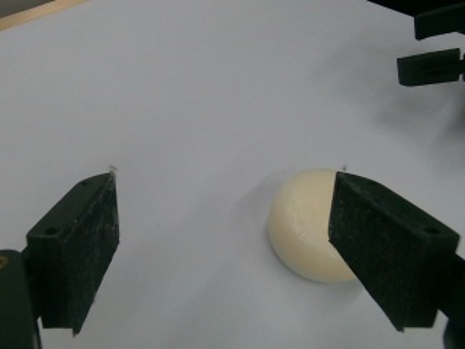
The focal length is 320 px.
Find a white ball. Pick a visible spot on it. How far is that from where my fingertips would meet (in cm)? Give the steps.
Where the fingertips would meet: pixel (220, 192), depth ≈ 11.2 cm
White ball: pixel (300, 214), depth ≈ 17.2 cm
Ahead = object depth - fingertip depth = 17.2 - 11.2 = 6.0 cm
Right of the fingertips ≈ 4.9 cm
Down from the fingertips ≈ 1.6 cm
Distance = sqrt(ahead^2 + right^2 + down^2) = sqrt(6.0^2 + 4.9^2 + 1.6^2) = 7.9 cm
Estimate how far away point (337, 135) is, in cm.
25.7
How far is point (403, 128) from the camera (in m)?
0.26
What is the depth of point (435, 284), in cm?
6.7
